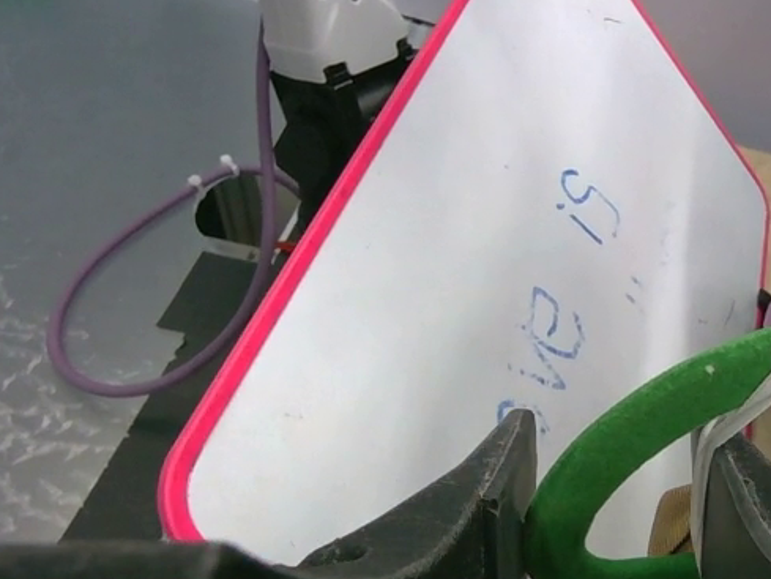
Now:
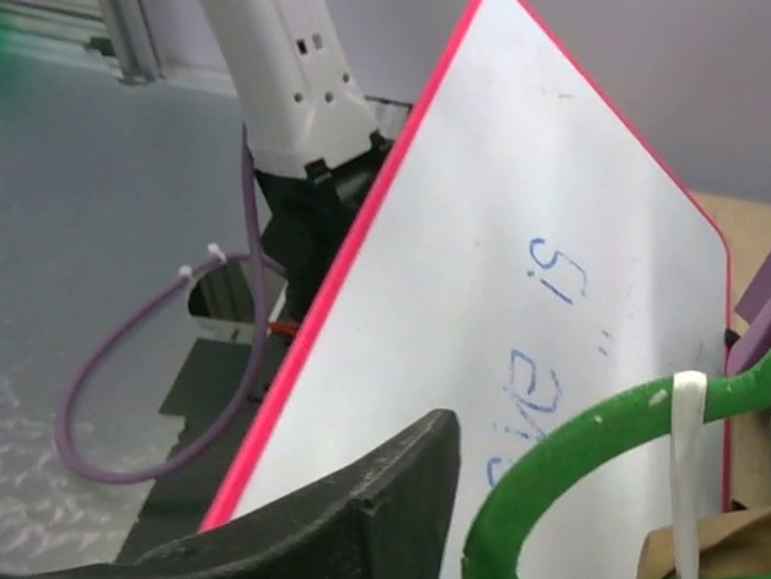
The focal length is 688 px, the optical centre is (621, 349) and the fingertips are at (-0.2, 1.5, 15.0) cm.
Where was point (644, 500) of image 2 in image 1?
[663, 462]
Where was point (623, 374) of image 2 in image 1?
[650, 325]
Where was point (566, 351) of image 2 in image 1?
[592, 294]
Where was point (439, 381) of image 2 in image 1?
[452, 314]
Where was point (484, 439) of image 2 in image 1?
[497, 380]
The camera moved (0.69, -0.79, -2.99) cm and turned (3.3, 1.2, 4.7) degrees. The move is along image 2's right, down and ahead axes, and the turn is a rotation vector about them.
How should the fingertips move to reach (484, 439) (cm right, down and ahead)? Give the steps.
In image 1: (497, 380)
Lens distortion: small
Without the rotation = (497, 380) rotated by (-3.3, -1.2, -4.7) degrees = (486, 431)
Shift in y = 431 − 439 = -8 px, too small to triangulate
Depth by eye ≈ 31.5 cm
Right of the camera = (x − centre x) × depth ÷ focal length = (484 − 621) × 31.5 ÷ 688 = -6.3 cm
Down from the camera = (y − centre y) × depth ÷ focal length = (439 − 349) × 31.5 ÷ 688 = 4.1 cm
Offset = (right, down, depth) − fingertips = (-6.3, 4.1, 31.5) − (-0.2, 1.5, 15.0) = (-6.1, 2.6, 16.5) cm
Between the fingers? no
